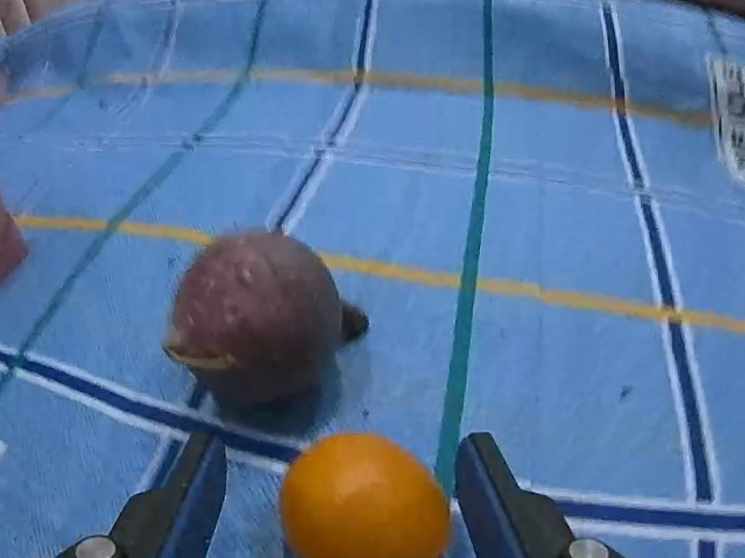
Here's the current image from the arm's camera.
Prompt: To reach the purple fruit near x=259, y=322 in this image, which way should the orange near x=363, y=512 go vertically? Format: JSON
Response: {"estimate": "up"}

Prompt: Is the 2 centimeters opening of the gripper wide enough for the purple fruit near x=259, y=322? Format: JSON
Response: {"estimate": false}

